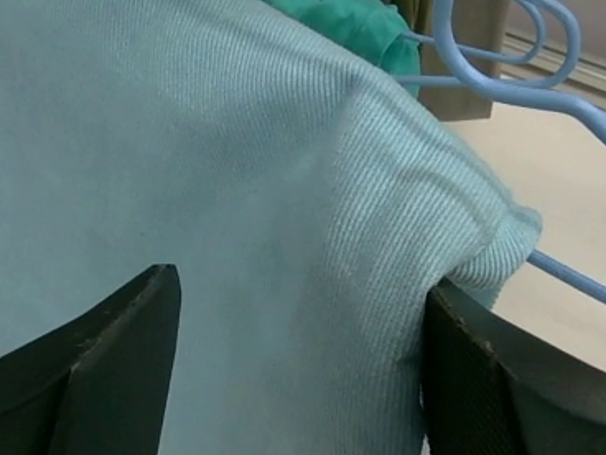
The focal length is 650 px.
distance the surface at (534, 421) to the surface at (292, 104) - 92 mm
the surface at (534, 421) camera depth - 72 mm
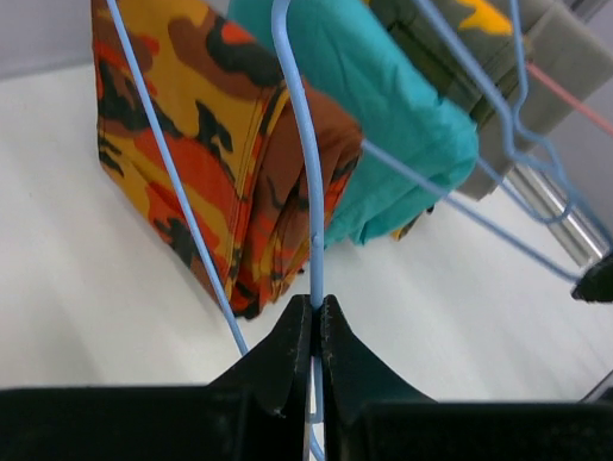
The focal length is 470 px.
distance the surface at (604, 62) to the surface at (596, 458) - 489 mm
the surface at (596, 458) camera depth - 30 mm
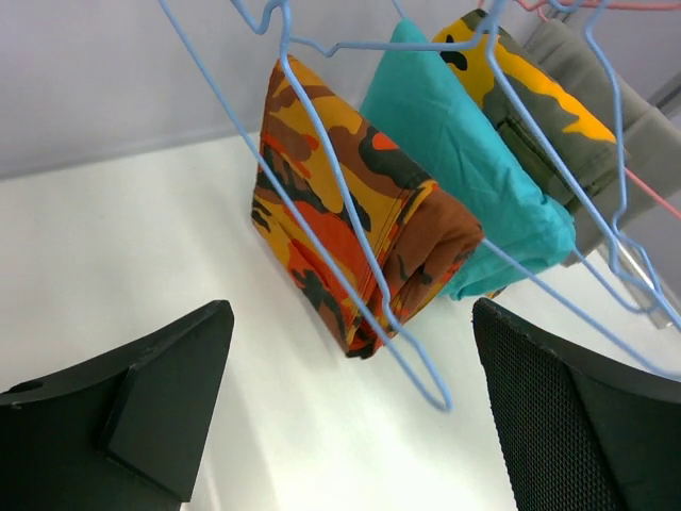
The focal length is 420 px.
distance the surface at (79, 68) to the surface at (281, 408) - 470 mm
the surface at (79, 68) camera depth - 480 mm
